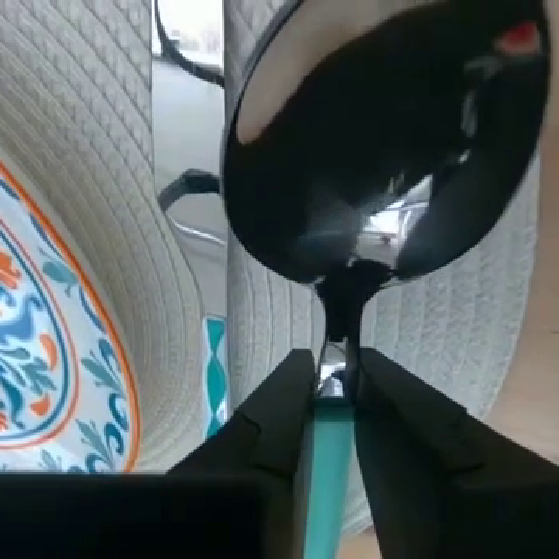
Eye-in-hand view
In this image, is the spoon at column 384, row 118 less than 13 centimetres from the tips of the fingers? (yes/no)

Yes

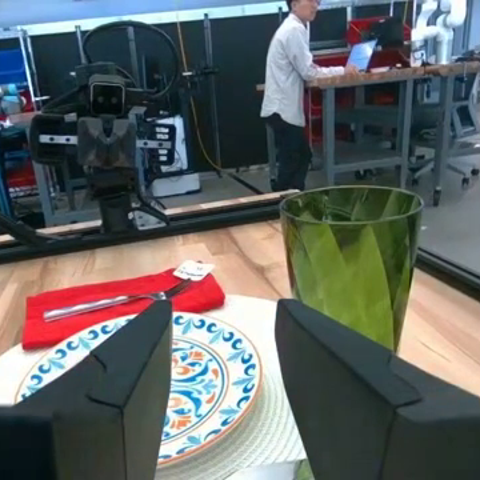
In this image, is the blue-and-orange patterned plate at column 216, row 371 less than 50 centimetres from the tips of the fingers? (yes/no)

Yes

